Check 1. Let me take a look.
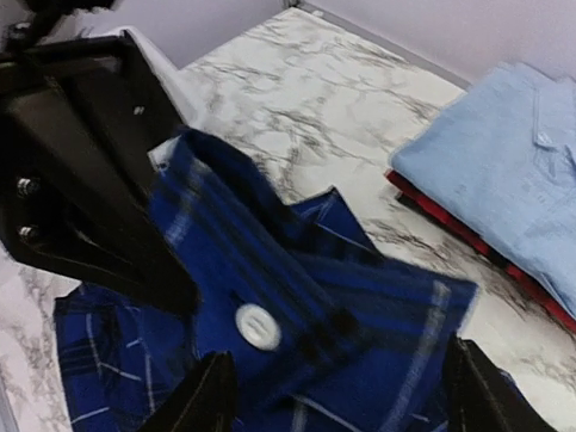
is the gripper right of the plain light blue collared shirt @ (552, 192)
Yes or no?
no
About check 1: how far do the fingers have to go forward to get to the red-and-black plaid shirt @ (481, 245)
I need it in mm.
220
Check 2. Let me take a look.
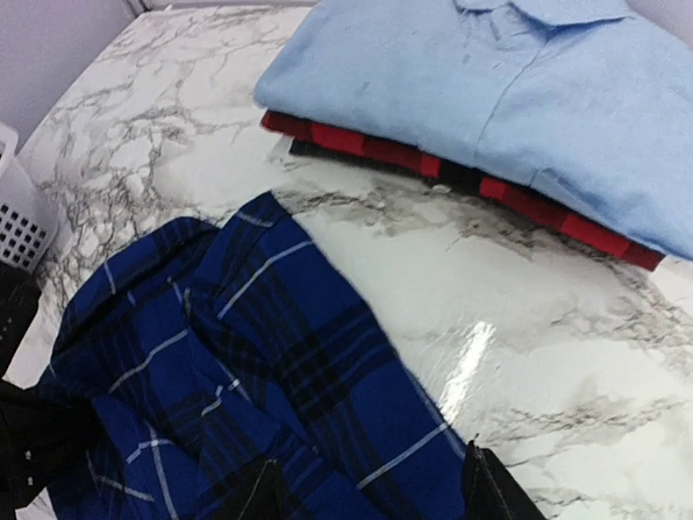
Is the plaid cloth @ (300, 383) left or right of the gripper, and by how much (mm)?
left by 31
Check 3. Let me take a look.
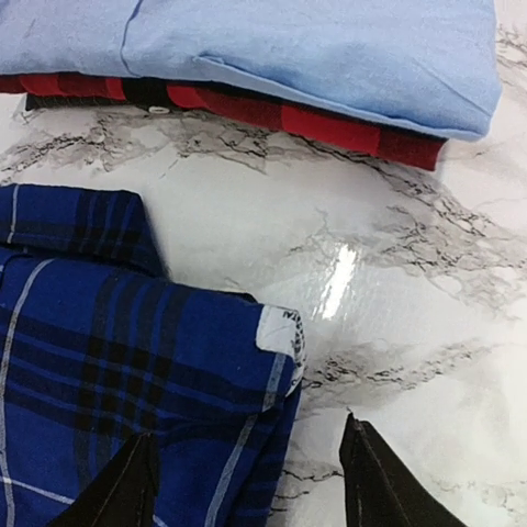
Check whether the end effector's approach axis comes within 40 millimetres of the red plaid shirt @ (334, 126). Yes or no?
no
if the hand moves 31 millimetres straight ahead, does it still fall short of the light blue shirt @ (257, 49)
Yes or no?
yes
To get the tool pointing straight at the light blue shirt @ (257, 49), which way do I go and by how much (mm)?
right by 5; up by 100
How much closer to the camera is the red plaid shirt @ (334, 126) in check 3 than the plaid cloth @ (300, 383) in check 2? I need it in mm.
67
